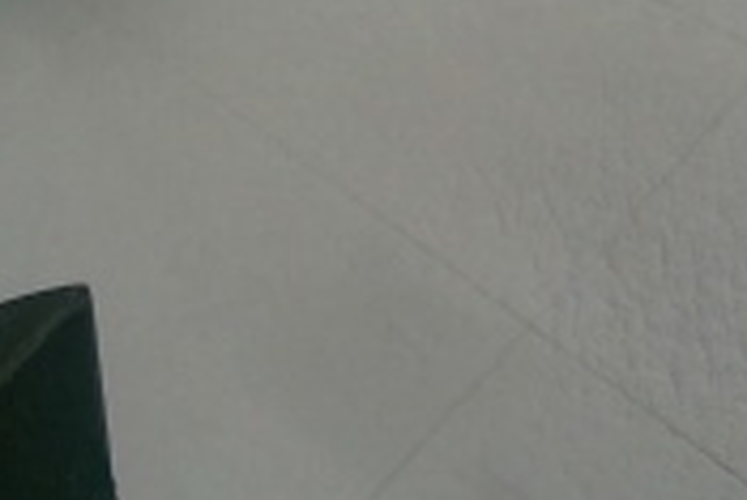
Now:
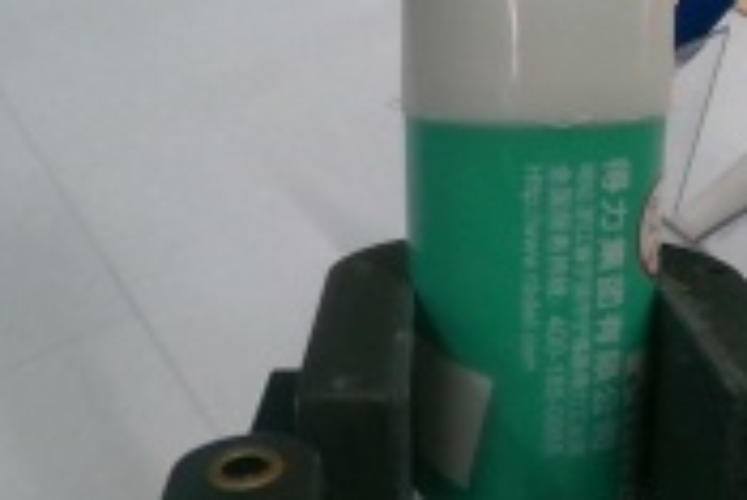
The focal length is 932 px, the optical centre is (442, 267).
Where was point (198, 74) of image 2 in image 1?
out of view
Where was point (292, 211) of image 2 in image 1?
out of view
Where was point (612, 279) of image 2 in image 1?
out of view
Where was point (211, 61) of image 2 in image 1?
out of view
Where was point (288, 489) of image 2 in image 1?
on the gripper
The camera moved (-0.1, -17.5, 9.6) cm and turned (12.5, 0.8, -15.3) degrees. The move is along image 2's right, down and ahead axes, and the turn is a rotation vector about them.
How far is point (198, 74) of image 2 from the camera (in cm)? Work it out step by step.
Same point in image 1: out of view, so can't triangulate
Depth by eye ≈ 38.2 cm
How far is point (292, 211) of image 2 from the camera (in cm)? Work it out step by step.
Same point in image 1: out of view, so can't triangulate
Depth by eye ≈ 33.0 cm
